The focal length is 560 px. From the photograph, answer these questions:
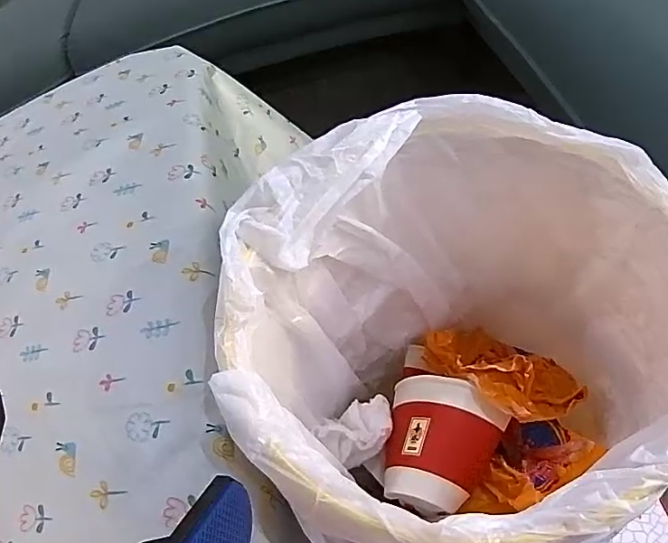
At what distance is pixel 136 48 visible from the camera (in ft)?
2.770

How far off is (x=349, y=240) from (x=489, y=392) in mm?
135

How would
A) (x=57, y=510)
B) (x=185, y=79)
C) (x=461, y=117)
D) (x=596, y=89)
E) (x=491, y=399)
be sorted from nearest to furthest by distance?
1. (x=57, y=510)
2. (x=461, y=117)
3. (x=491, y=399)
4. (x=185, y=79)
5. (x=596, y=89)

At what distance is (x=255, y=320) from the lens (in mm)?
267

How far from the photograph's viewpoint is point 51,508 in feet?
0.825

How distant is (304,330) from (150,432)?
0.108 m

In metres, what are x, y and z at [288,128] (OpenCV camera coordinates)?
(-0.054, -0.156, 0.607)

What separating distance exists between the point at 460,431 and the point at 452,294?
4.64 inches

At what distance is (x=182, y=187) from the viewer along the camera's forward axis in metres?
0.375

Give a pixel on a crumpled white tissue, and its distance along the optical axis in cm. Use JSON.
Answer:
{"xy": [353, 424], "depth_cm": 36.8}

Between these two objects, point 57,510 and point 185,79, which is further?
point 185,79

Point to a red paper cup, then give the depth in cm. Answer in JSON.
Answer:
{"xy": [437, 435], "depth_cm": 34.9}

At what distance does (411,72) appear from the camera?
1164 millimetres

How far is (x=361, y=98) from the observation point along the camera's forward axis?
44.65 inches

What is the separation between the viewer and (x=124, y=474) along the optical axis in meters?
0.255

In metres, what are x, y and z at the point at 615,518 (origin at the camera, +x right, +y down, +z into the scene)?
(0.101, 0.092, 0.175)

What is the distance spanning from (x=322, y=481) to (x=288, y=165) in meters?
0.167

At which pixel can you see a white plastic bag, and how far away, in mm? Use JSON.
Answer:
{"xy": [332, 242], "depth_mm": 320}

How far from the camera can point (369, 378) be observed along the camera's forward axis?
0.415m

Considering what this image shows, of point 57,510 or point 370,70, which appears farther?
point 370,70
